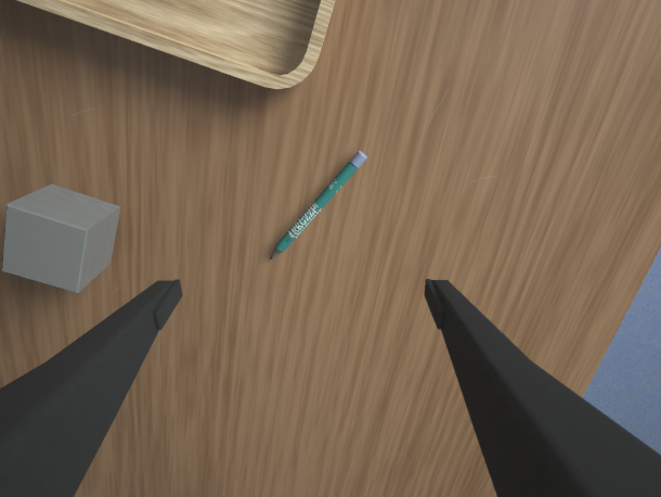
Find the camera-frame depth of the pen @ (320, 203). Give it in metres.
Approximately 0.280 m.
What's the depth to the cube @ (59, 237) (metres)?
Approximately 0.246 m.
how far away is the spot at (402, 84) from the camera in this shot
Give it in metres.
Approximately 0.259 m.
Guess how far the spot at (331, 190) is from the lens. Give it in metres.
Approximately 0.277 m.
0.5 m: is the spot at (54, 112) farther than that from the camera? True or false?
False.
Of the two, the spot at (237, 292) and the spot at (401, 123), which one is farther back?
The spot at (237, 292).
